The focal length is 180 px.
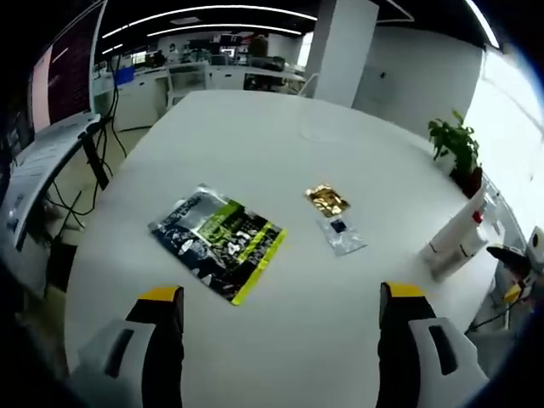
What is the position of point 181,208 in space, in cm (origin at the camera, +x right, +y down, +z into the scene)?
(-13.7, 0.6, 23.7)

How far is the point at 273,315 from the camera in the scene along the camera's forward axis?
16.4 cm

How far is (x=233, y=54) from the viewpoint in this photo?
3.283 metres

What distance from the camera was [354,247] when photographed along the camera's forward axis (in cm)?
24.1

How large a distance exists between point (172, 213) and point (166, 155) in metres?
0.173

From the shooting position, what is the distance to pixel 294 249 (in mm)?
226

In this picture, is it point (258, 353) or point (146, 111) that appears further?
point (146, 111)

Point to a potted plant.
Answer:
[455, 144]

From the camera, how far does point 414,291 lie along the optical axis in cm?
7.1

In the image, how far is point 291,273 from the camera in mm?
203

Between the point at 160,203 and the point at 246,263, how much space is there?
16.4 centimetres

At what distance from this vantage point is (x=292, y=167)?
35.7 cm

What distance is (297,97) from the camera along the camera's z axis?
0.879 metres

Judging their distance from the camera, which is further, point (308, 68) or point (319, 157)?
point (308, 68)

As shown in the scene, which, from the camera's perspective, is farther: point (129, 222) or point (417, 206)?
point (417, 206)

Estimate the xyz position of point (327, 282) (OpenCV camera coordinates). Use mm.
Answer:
(63, 96, 199)

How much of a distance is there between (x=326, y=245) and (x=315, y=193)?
104 mm

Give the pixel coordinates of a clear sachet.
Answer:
[342, 237]

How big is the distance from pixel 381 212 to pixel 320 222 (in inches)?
5.62

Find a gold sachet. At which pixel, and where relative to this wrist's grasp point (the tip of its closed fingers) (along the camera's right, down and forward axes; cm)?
(327,201), offset (9.1, -5.4, 17.6)
